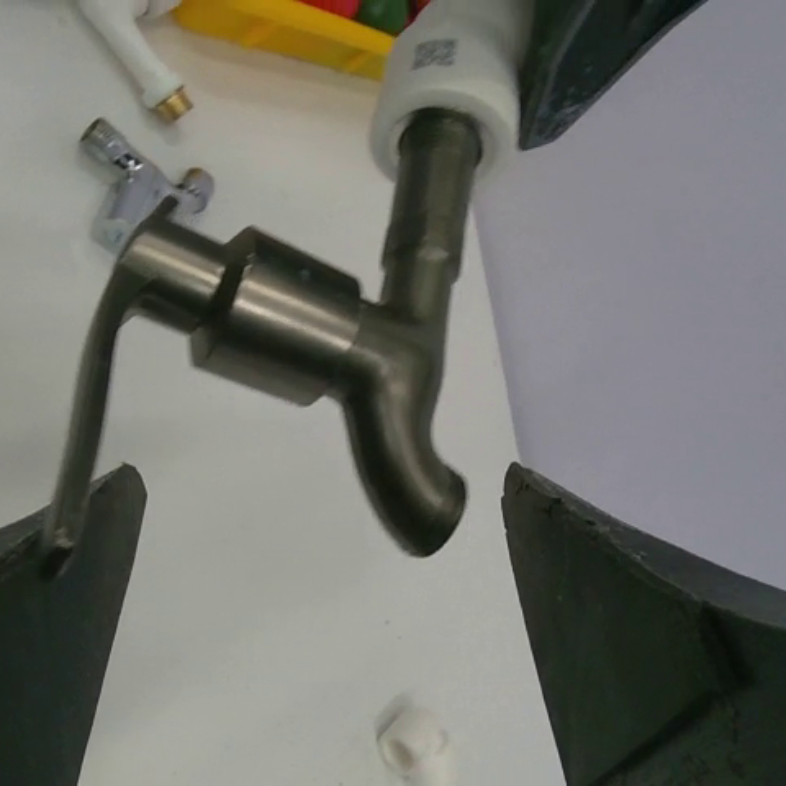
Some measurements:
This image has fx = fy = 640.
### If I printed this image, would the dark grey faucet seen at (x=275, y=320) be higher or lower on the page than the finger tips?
higher

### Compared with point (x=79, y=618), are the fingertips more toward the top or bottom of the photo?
top

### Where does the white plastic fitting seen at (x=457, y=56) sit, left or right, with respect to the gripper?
right

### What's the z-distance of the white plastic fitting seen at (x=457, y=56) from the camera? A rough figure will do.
150 mm

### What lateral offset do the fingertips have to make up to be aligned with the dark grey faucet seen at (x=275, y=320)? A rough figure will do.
7 mm to the left

